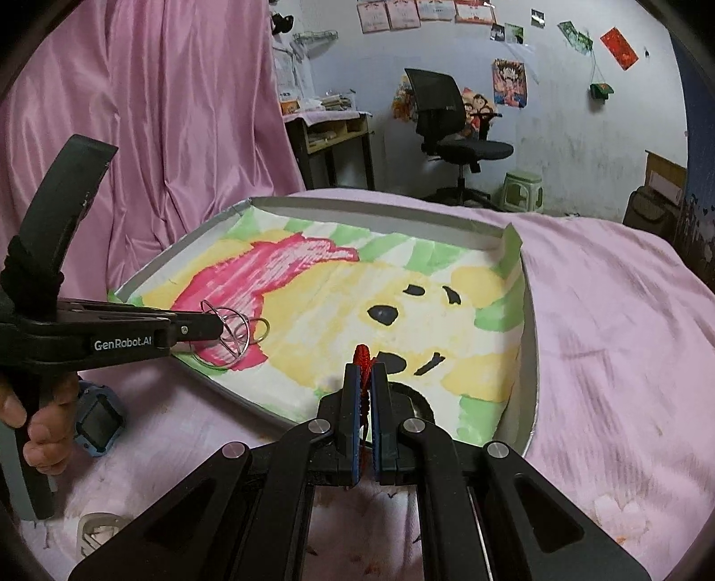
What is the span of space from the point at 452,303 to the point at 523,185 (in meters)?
1.74

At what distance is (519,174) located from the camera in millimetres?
1478

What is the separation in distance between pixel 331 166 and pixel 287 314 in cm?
196.1

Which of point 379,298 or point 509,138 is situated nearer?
point 379,298

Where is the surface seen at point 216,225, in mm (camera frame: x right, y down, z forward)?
(-189, -101, 316)

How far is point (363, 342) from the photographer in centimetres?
18.8

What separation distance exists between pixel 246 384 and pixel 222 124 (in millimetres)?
935

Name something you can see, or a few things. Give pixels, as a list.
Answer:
- pink cloth (617, 335)
- blue watch (96, 423)
- red cord bracelet (362, 358)

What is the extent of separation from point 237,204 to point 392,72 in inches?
71.41

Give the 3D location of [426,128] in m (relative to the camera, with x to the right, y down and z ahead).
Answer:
(0.371, -0.964, 1.286)

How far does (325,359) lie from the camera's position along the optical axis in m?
0.18

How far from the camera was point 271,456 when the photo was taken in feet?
0.21

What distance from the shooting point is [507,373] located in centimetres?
15.2

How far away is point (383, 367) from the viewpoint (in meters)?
0.12

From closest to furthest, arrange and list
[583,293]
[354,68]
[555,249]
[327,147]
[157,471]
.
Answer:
1. [157,471]
2. [583,293]
3. [555,249]
4. [327,147]
5. [354,68]

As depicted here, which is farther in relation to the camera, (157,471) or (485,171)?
(485,171)

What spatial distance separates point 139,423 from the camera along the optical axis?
0.13 m

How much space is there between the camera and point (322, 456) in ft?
0.23
